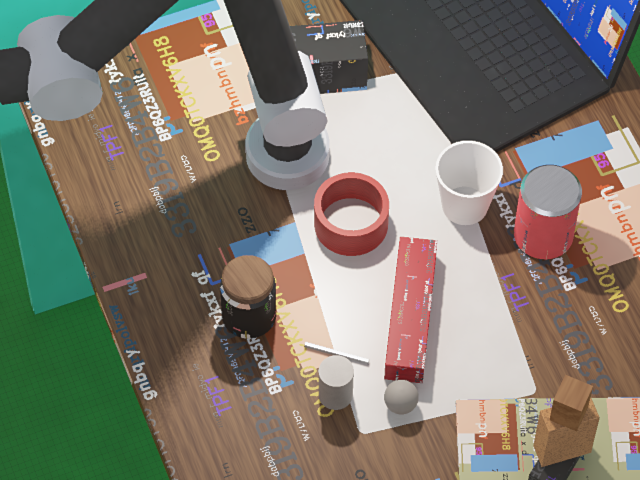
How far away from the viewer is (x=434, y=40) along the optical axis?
304.8 centimetres

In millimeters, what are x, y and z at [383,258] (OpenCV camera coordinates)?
(78, 23, 2892)

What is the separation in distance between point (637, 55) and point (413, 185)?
1243 millimetres

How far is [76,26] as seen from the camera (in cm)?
257.6

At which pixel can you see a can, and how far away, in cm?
(547, 211), 280.0 cm

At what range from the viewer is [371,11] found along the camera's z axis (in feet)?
10.07

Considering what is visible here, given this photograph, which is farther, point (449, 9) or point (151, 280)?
point (449, 9)

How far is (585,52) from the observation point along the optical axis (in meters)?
3.03

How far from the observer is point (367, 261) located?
9.479ft

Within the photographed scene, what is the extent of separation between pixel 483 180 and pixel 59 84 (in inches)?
23.98

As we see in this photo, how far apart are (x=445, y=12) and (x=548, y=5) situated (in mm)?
135

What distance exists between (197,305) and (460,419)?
353 millimetres

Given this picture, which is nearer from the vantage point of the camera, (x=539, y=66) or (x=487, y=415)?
(x=487, y=415)

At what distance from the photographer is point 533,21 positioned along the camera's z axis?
120.61 inches

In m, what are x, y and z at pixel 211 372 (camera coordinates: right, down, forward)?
(-0.130, 0.159, 2.809)

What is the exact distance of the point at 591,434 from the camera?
267.6 cm

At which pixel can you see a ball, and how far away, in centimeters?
(401,397), 275.0 centimeters

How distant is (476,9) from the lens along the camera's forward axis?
10.081 ft
